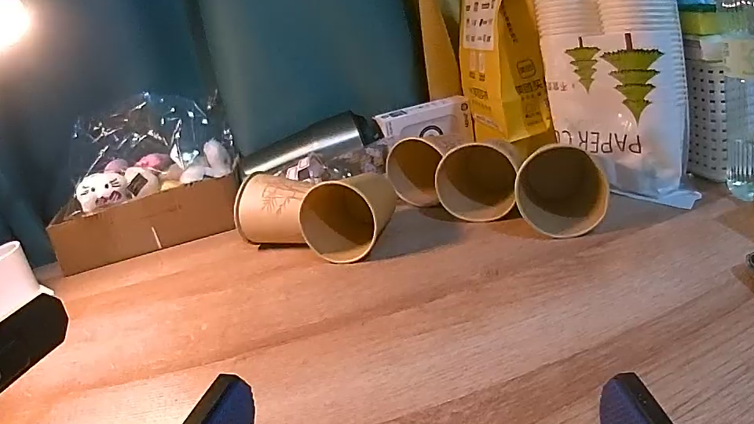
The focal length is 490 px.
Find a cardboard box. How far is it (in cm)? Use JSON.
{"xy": [199, 209], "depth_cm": 50.4}
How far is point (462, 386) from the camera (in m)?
0.239
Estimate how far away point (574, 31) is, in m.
0.385
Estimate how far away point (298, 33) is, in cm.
52.9
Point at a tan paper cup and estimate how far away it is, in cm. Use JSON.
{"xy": [561, 188], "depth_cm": 39.1}
